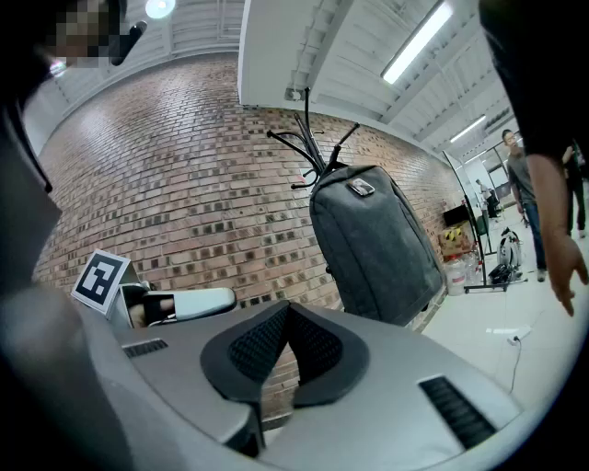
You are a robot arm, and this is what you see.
- Which one is deeper in the image, the point at <377, 146> or the point at <386, 131>? Reply in plain English.
- Between the point at <386, 131> and the point at <377, 146>, the more distant from the lens is the point at <386, 131>.
- Roughly how far is the point at <377, 146> from the point at <183, 220> in the actual scene in cm? Reply in plain English.
- The point at <377, 146> and the point at <183, 220> sit about 197.0 centimetres from each other.
- What is the depth value of the point at <235, 160> in cm? Reply in plain English.
- The camera is separated from the point at <235, 160> by 79.4 centimetres.
- Camera distance of the point at <183, 220> in cm? Reply in plain English.
- The distance from the camera to the point at <183, 220> is 63.1 centimetres.
- The point at <313, 300> is how far from the camera in cm? Reply in plain English.
- The point at <313, 300> appears at a camera distance of 72.2 centimetres.
- what's the real distance the point at <235, 160> to the point at <311, 233>
[cm] Reply in plain English.
- The point at <235, 160> and the point at <311, 233> sit about 67.3 centimetres from each other.
- What's the range from the camera to the point at <207, 252> in cm? Reply in plain English.
- As far as I can tell, the point at <207, 252> is 63.4 centimetres from the camera.
